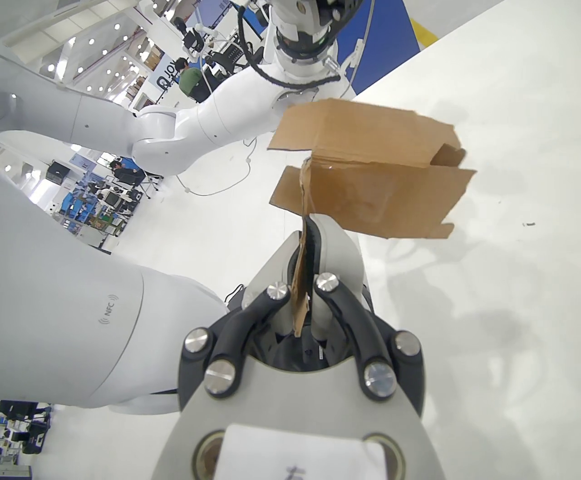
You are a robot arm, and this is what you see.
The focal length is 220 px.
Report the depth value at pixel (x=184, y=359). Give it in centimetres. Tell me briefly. Roughly 6.5 centimetres.
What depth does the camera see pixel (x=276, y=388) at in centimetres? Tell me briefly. Maybe 5.5 centimetres.
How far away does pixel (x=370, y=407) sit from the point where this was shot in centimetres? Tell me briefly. I'd estimate 5.1 centimetres.
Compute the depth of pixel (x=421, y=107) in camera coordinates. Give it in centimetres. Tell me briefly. 42.1 centimetres.
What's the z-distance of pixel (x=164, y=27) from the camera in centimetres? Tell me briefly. 403.0 centimetres from the camera.
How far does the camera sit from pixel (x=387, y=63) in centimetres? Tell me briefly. I'd say 123.4 centimetres.
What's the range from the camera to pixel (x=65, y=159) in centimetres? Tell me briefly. Roughly 381.0 centimetres.
